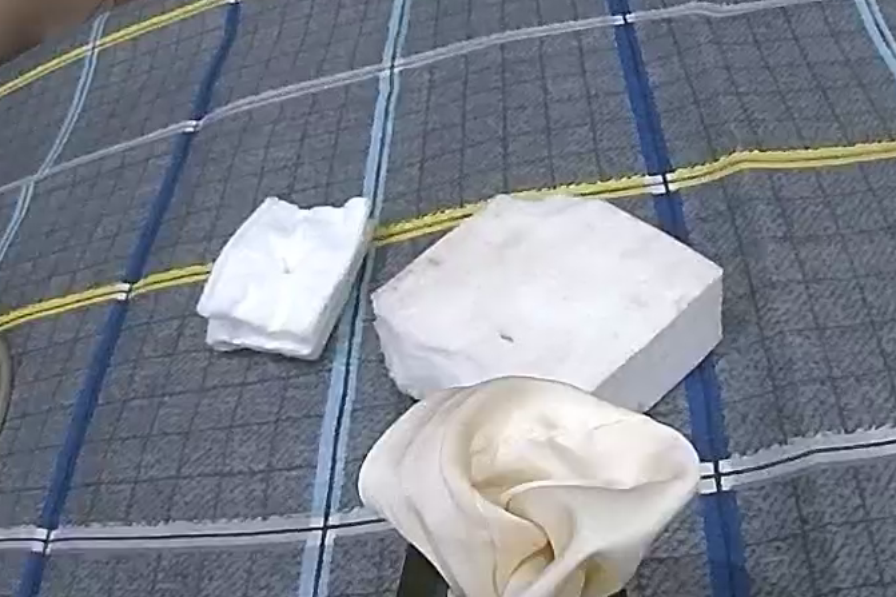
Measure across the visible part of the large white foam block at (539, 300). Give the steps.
Actual span ~ 9.2 cm
Opposite edges: (376, 291), (720, 310)
Span in the image = sqrt((720 - 376)**2 + (310 - 291)**2) = 345 px
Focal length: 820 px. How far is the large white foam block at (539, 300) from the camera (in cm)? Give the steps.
Distance from the camera = focal length * actual span / span in the image = 820 * 9.2 / 345 = 21.9 cm
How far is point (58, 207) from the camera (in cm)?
36.2
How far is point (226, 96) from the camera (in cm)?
37.4
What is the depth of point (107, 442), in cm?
25.5
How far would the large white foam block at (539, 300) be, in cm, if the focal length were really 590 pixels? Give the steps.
Distance from the camera = focal length * actual span / span in the image = 590 * 9.2 / 345 = 15.7 cm
